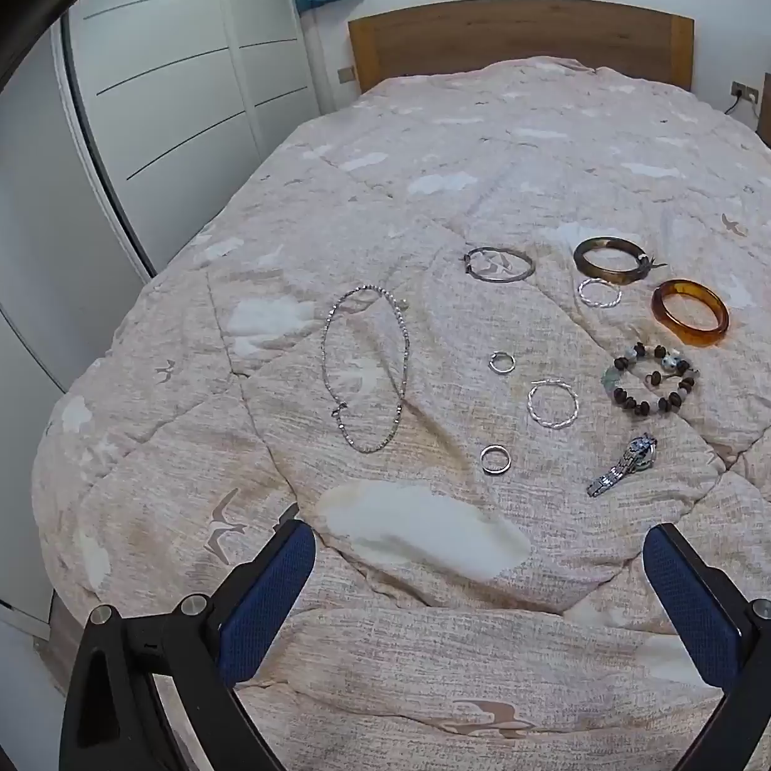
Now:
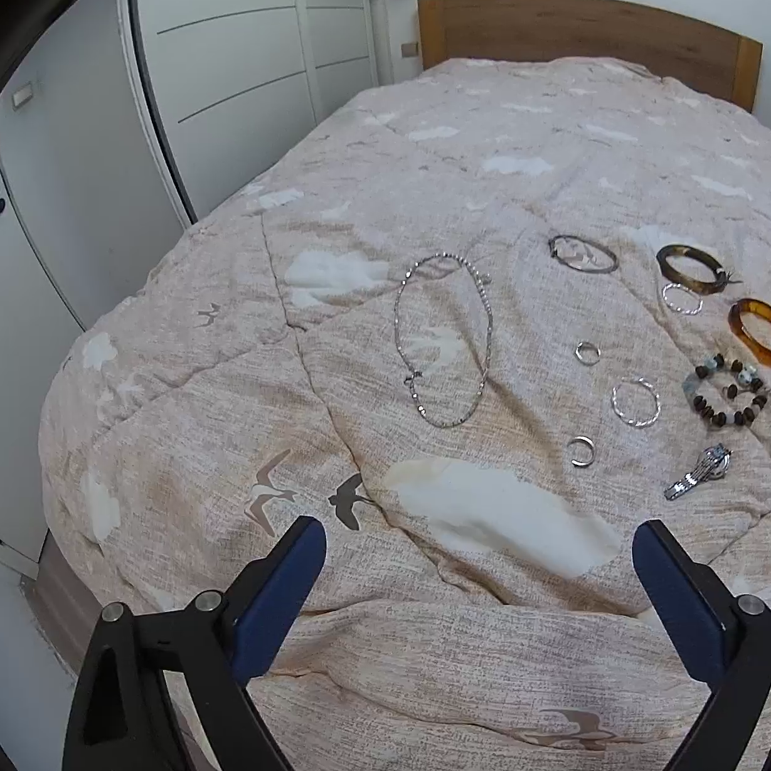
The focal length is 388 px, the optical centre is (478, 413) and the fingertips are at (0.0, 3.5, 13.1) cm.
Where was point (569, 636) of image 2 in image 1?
[483, 633]
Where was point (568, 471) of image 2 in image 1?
[478, 481]
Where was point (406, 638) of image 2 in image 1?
[337, 641]
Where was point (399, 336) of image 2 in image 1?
[326, 372]
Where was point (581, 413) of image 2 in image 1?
[495, 423]
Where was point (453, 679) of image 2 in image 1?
[375, 674]
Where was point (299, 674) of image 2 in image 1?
[265, 684]
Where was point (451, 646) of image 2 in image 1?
[372, 645]
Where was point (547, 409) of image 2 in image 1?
[462, 423]
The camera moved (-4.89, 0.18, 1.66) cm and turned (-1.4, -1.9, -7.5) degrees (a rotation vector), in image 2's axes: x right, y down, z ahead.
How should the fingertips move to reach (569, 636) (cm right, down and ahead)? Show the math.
Same point in image 1: (483, 633)
Lens distortion: too large to triangulate
Depth by eye ~ 15.6 cm
Right of the camera ~ 4.3 cm
Down from the camera ~ 10.4 cm
From the fingertips = (right, down, depth) - fingertips = (4.3, 10.4, 15.6) - (0.0, 3.5, 13.1) = (4.3, 6.9, 2.5) cm
If I closed now, would that point be between the fingertips? no
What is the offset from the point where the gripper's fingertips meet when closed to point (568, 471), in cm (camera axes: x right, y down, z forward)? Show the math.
Same point in image 1: (478, 481)
Lens distortion: small
Without the rotation = (478, 481) rotated by (1.4, 1.9, 7.5) degrees = (483, 472)
Parallax in x = 483 - 568 = -85 px
Pixels from centre = 483 - 478 = 5 px
Depth = (focal length * move right - pixels from centre * move ahead) / parallax = (388 * (-4.89) - 5 * 1.66) / (-85) = (-1897.32 - 8.3) / (-85) = -1905.62 / (-85) = 22.4 cm
Right of the camera ~ 5.4 cm
Down from the camera ~ 3.5 cm
From the fingertips = (right, down, depth) - fingertips = (5.4, 3.5, 22.4) - (0.0, 3.5, 13.1) = (5.4, 0.0, 9.3) cm
If I closed now, would that point be between the fingertips? no
